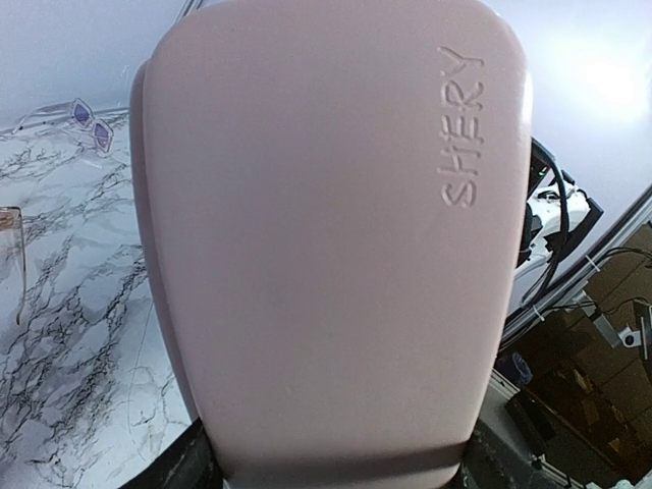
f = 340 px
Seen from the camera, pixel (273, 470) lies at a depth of three inches.
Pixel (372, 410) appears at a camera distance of three inches.
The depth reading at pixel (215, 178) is two inches.
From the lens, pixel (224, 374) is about three inches away.
